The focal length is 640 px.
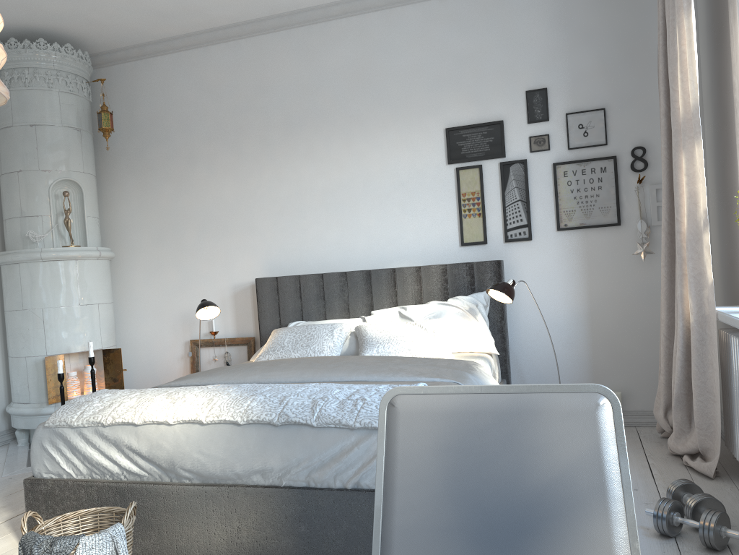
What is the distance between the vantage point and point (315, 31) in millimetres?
4372

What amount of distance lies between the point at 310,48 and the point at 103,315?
2362 millimetres

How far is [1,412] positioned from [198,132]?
8.08 ft

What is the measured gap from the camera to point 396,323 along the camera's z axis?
3680mm

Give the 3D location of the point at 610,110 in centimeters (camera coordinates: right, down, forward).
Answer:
(144, -107, 382)

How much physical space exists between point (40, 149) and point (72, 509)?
2.82 m

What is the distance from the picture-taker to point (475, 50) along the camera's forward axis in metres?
4.05

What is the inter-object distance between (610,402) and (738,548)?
154 centimetres

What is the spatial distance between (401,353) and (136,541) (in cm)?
160

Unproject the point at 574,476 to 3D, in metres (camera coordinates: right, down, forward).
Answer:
(0.34, 0.31, 1.06)

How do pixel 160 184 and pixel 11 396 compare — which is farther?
pixel 160 184

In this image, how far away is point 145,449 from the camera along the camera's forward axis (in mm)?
2280

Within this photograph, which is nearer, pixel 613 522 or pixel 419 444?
pixel 613 522

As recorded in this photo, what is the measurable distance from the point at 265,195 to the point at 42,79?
1659mm

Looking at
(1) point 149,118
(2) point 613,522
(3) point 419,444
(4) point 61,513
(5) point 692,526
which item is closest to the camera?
(2) point 613,522

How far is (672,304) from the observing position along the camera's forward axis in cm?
331

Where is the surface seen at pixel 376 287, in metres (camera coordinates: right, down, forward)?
(0.04, -0.01, 4.14)

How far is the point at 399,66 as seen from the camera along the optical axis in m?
4.20

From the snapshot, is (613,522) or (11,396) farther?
(11,396)

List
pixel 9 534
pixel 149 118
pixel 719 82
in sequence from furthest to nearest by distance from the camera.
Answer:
pixel 149 118 → pixel 719 82 → pixel 9 534

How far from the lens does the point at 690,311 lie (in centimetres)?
288

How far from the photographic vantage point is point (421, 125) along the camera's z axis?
417cm

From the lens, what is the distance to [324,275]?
14.0 ft
